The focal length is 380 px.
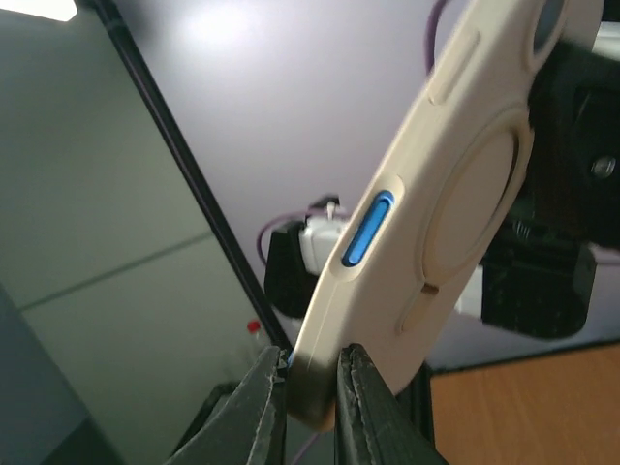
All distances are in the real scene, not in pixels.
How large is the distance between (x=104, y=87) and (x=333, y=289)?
0.952 meters

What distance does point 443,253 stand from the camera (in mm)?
113

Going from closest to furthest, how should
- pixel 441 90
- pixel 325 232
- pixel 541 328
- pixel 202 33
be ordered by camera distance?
pixel 441 90 < pixel 541 328 < pixel 325 232 < pixel 202 33

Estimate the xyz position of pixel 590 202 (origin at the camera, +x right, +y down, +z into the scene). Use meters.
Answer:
(0.100, -0.010, 0.134)

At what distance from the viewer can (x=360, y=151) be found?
68.8 cm

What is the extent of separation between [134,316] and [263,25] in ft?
2.993

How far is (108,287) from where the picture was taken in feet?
3.713

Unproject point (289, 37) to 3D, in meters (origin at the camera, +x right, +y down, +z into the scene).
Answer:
(-0.035, -0.334, 0.651)

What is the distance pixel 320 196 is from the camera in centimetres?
73.9

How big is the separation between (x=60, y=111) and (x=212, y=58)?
46.6 centimetres

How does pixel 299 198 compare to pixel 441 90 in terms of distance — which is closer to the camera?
pixel 441 90

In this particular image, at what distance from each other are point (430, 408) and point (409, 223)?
705mm

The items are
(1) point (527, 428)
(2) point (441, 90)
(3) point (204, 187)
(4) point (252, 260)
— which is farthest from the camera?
(4) point (252, 260)

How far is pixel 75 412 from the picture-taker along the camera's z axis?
1406 mm

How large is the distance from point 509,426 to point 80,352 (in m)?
1.286

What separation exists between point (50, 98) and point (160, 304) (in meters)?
0.601

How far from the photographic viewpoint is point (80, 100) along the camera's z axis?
873mm

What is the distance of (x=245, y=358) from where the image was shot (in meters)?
1.030

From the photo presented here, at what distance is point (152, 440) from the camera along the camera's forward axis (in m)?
1.330

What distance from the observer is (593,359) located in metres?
0.628

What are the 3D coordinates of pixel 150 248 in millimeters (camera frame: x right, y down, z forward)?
(-433, 49, 1030)

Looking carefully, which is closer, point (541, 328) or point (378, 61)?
point (541, 328)

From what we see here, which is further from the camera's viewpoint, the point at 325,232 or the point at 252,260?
the point at 252,260
